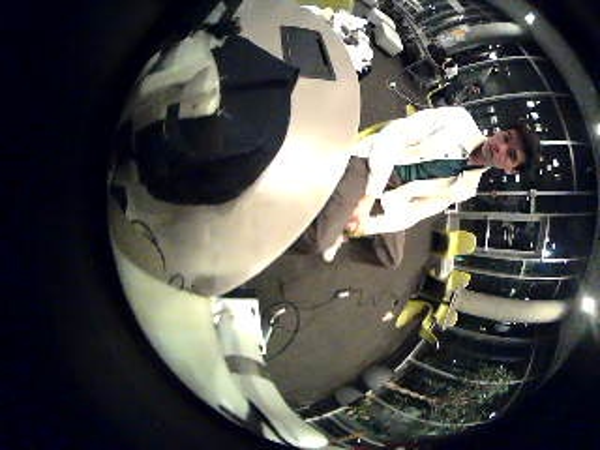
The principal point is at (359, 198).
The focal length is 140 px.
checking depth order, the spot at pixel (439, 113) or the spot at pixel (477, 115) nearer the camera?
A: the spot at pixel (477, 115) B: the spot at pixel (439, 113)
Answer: B
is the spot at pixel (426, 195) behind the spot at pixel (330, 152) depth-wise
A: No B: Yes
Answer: B
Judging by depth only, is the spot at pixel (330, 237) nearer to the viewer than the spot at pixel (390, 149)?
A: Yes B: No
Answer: A
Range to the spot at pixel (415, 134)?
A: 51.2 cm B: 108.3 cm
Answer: A
